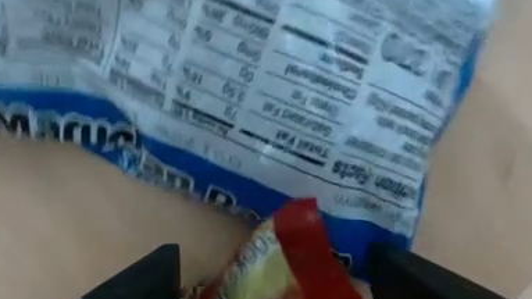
> The blue packet at [200, 56] right of the gripper? Reply YES or NO.
NO
> Using the camera on the wrist, should the hand be nudged up or down to point right at the blue packet at [200, 56]?
up
